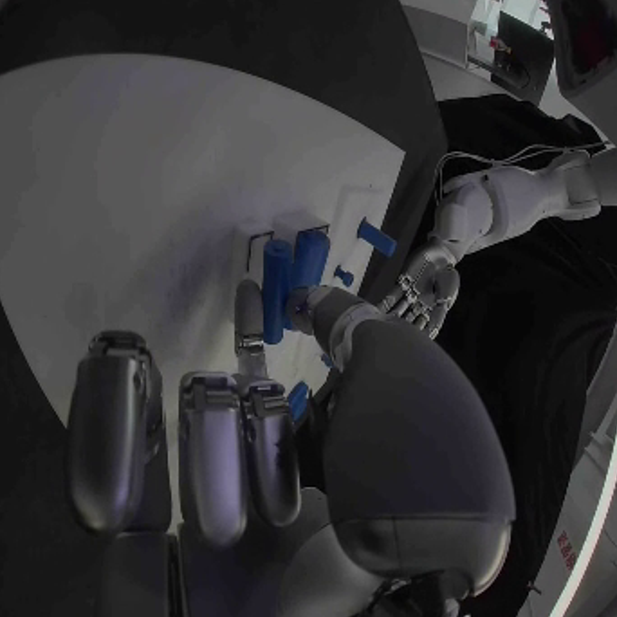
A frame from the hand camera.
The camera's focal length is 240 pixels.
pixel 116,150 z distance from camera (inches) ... 2.7
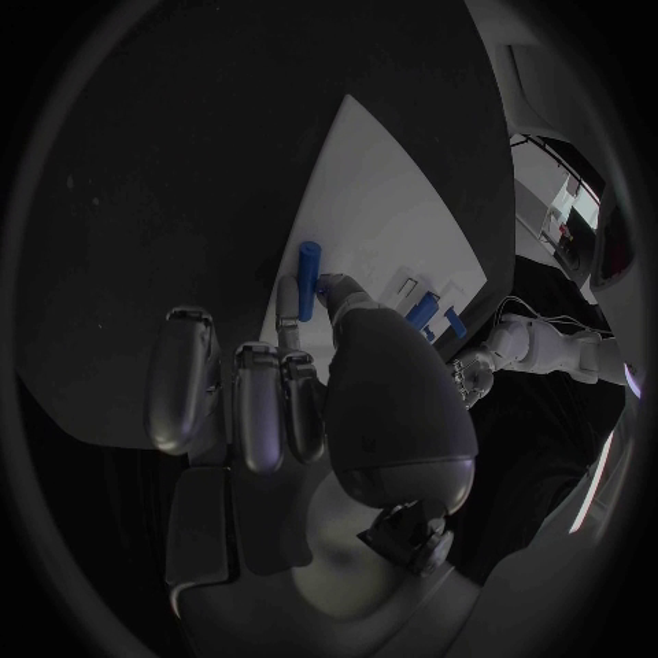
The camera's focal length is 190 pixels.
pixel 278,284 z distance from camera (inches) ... 5.3
